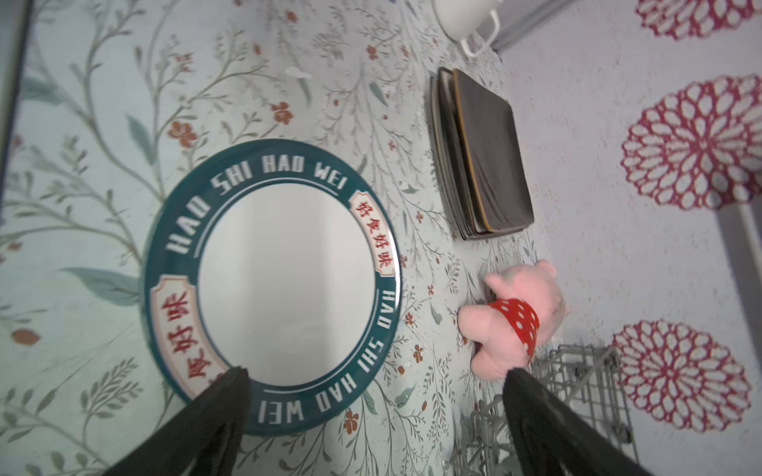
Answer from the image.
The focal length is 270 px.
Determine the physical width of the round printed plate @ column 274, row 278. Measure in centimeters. 17.7cm.
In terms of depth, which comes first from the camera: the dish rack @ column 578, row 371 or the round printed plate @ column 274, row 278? The round printed plate.
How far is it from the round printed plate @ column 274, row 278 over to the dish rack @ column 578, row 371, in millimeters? 656mm.
